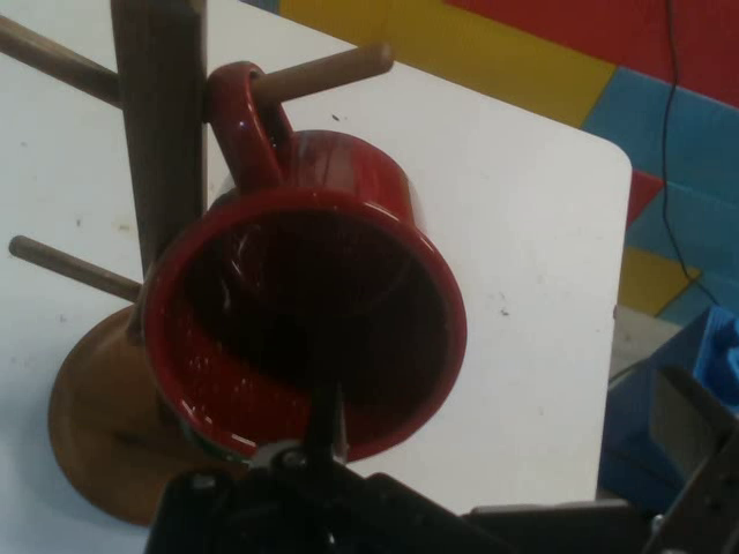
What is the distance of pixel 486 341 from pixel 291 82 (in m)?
0.347

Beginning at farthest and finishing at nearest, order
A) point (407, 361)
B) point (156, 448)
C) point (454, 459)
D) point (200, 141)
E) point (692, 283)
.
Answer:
point (692, 283)
point (454, 459)
point (156, 448)
point (407, 361)
point (200, 141)

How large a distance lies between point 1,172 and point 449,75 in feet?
2.256

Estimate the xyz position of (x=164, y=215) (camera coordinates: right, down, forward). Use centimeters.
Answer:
(-7.3, -2.2, 24.9)

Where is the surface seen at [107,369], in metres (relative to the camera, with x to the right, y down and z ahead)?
(-0.159, 0.057, 0.425)

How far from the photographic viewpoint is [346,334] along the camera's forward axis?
0.961 ft

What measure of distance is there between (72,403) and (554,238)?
15.57 inches

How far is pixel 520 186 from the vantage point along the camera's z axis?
24.57 inches

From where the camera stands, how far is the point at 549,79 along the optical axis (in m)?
0.998

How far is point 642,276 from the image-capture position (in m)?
1.289

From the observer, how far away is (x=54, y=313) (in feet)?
1.511

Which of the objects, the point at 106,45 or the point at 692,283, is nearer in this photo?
the point at 106,45

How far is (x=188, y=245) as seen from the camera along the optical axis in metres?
0.204

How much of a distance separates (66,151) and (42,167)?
0.022 meters

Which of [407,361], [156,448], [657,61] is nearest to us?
[407,361]

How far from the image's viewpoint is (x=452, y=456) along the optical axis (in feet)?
1.538

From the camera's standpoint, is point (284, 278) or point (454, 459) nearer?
point (284, 278)

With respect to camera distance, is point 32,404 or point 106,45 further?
point 106,45

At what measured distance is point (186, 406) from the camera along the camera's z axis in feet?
0.752

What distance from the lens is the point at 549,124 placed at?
68.2 cm

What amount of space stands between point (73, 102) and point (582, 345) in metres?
0.443

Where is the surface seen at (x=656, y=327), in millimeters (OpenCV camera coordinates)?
(561, 100, 1380)

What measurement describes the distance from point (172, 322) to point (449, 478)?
284 millimetres
